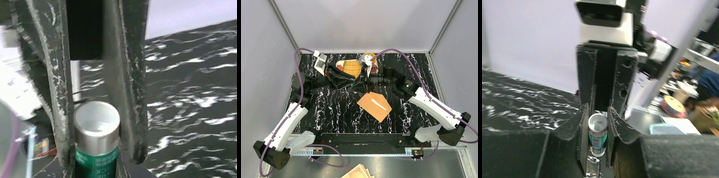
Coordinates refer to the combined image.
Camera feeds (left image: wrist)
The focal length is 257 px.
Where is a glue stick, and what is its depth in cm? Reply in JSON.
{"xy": [96, 165], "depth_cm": 10.5}
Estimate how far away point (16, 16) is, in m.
0.129
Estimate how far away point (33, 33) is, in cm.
12.5
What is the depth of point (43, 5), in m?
0.092
